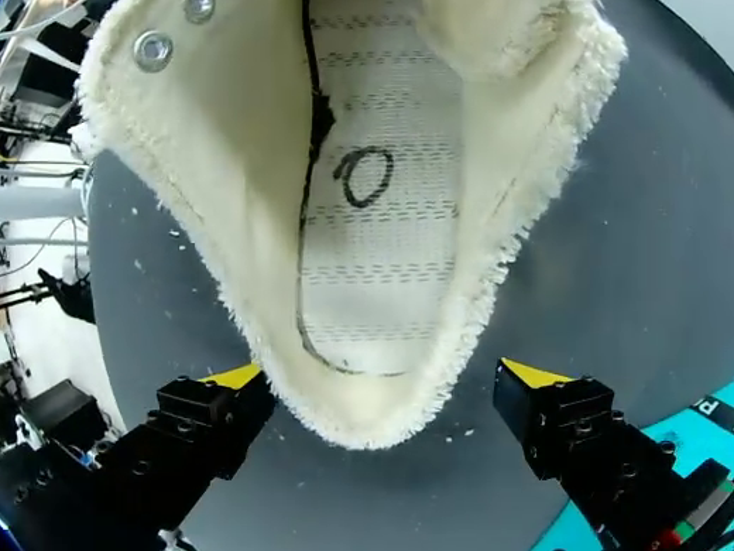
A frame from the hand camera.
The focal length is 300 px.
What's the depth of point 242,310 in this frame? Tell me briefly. From the lens, point 242,310 is about 8.0cm away.
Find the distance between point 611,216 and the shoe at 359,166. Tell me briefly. distance from point 611,216 to the shoe at 359,166 is roughly 13.2cm
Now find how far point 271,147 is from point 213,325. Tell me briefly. Between point 213,325 and point 271,147, the distance is 9.8cm.
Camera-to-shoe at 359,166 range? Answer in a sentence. Looking through the camera, the shoe at 359,166 is about 11.2cm away.
